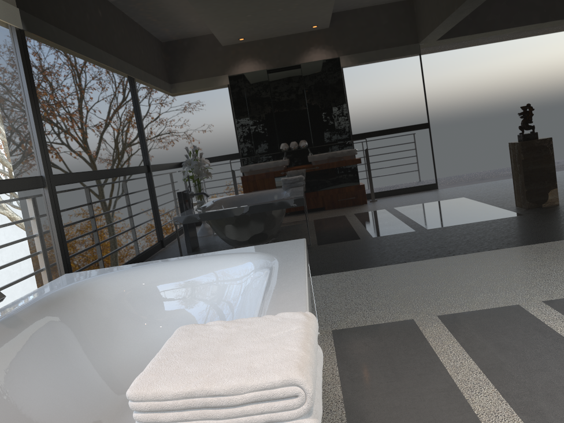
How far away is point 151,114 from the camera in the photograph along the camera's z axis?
384cm

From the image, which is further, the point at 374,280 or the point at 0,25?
the point at 0,25

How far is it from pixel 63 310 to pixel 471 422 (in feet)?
5.69

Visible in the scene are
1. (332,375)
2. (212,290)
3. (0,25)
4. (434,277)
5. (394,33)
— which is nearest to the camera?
(332,375)

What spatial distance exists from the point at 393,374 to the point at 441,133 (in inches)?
86.4

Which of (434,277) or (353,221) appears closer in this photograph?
(434,277)

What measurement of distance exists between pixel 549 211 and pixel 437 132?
3.36 ft

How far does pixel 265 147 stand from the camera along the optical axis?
384 centimetres

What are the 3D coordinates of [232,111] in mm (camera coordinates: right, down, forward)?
(-369, -749, 3816)

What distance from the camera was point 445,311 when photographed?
275cm

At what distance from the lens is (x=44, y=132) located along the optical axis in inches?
153

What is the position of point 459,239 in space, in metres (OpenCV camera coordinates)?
(1.33, 0.21, 3.87)

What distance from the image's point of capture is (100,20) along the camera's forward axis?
12.4ft

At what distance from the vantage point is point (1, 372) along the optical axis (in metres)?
1.80

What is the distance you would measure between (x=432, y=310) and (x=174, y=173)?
2128 mm

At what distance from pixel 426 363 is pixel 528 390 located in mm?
431

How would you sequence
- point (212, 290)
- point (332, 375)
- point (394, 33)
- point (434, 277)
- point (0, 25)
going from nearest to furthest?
point (332, 375), point (212, 290), point (434, 277), point (394, 33), point (0, 25)

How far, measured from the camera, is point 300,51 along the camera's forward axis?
147 inches

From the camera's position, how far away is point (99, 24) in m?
3.78

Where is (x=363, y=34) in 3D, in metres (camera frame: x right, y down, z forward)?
(0.59, -1.29, 3.71)

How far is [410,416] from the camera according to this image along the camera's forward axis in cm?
179

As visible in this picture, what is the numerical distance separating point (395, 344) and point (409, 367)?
0.25 metres

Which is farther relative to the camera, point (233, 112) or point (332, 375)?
point (233, 112)
